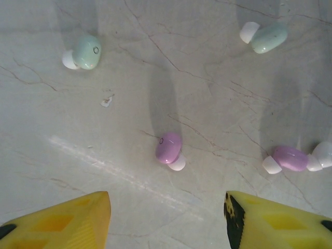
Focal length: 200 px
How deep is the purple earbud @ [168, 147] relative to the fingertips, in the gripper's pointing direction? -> 4.5cm more.
